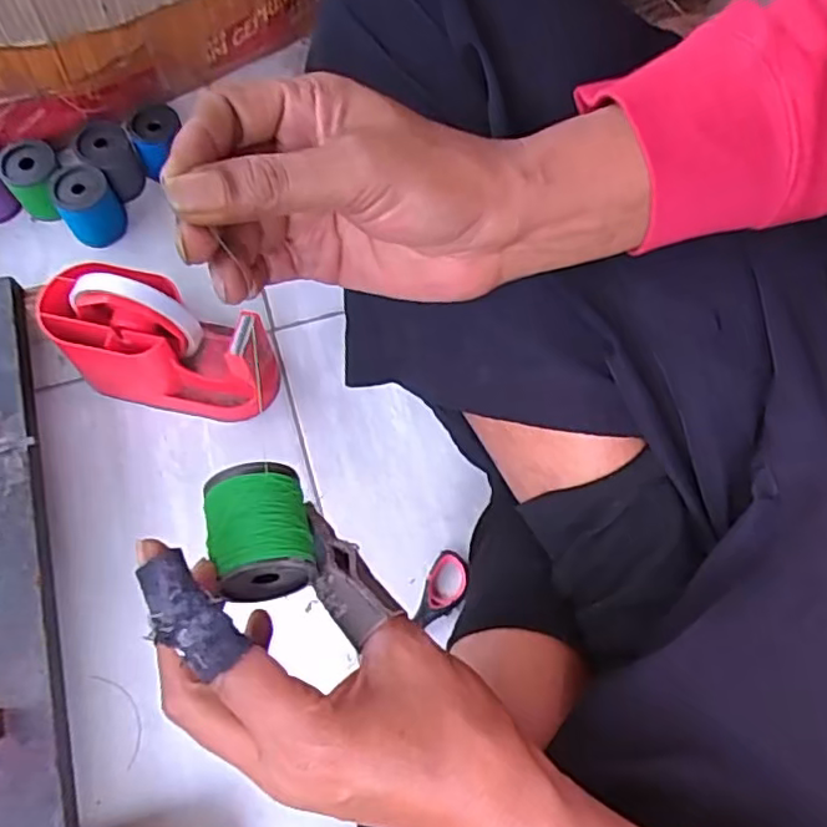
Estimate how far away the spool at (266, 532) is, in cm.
31.6
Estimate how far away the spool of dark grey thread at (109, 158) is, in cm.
58.7
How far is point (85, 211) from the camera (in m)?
0.557
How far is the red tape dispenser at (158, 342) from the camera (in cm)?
50.2
